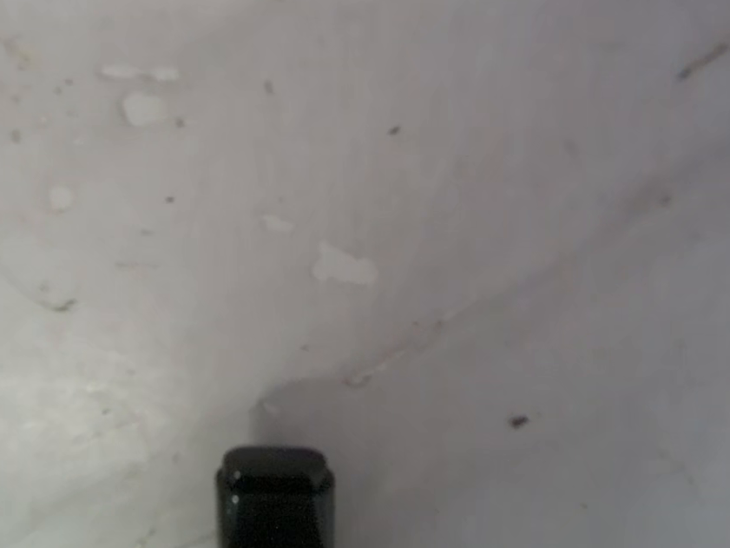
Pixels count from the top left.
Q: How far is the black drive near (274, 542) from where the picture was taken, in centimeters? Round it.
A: 8 centimeters.
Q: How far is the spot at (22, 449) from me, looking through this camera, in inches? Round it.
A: 4 inches.
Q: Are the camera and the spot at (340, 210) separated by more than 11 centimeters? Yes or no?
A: No.
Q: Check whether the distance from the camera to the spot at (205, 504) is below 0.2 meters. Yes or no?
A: Yes.
